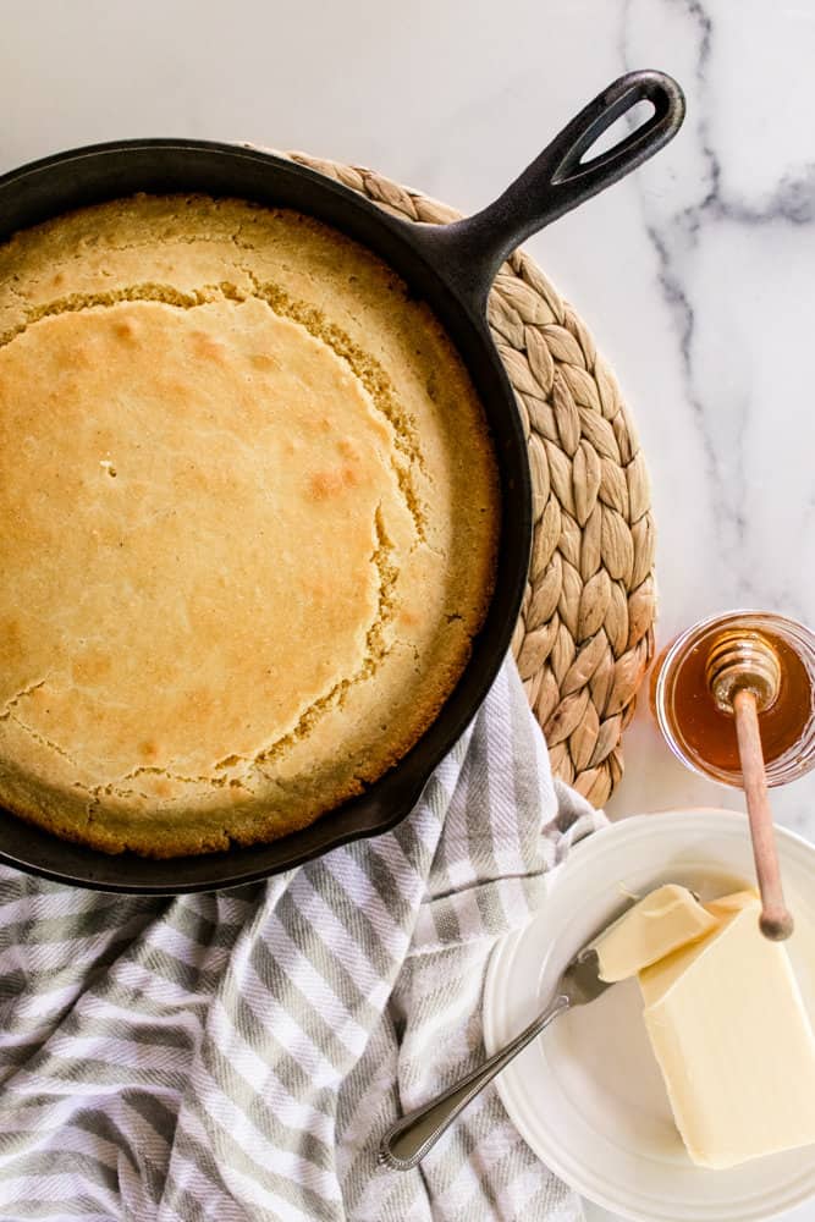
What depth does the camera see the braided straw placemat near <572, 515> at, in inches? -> The braided straw placemat near <572, 515> sits about 25.4 inches away.
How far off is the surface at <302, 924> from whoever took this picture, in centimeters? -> 64.1 centimeters, roughly.
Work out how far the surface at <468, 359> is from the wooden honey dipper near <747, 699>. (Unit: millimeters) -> ~175 millimeters
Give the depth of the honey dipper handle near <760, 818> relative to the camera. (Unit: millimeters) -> About 620 millimeters.
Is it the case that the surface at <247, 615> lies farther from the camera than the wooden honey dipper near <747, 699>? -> Nope.
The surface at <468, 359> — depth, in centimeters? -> Maybe 57.0 centimeters.
